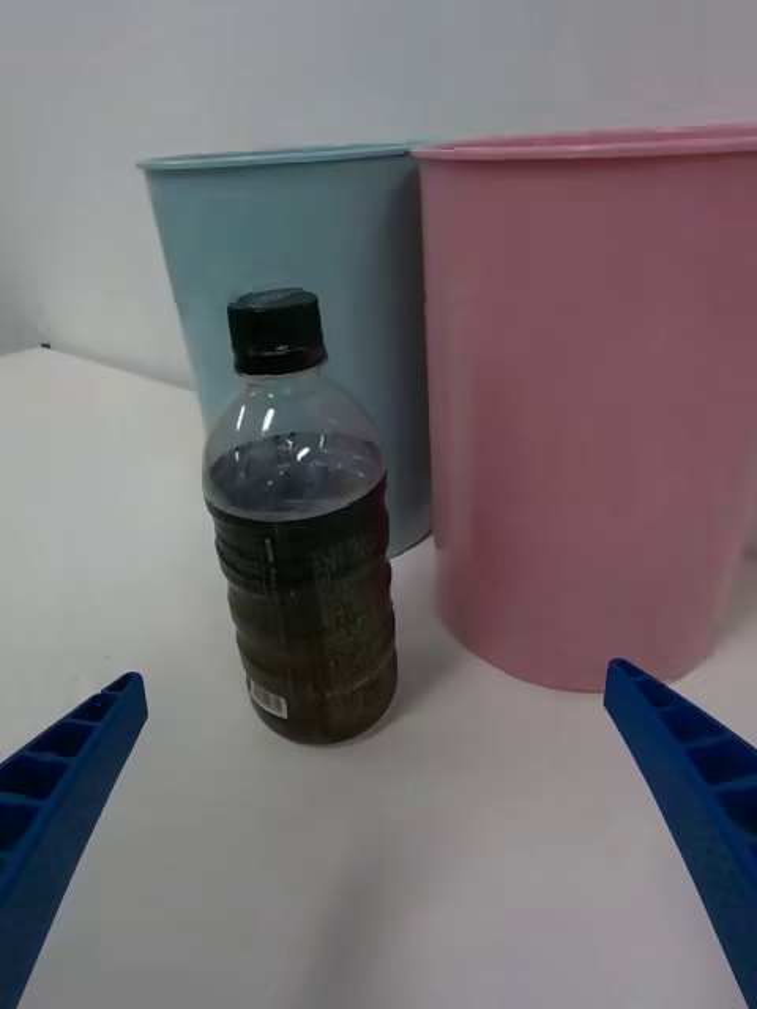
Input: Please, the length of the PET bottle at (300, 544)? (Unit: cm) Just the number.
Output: 18.5
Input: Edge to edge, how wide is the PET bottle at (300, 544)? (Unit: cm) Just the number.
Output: 6.4
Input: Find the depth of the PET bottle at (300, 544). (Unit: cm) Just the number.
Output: 21.3
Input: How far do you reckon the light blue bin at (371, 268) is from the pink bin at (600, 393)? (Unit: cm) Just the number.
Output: 13.1
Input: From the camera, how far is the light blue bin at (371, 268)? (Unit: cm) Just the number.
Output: 28.6
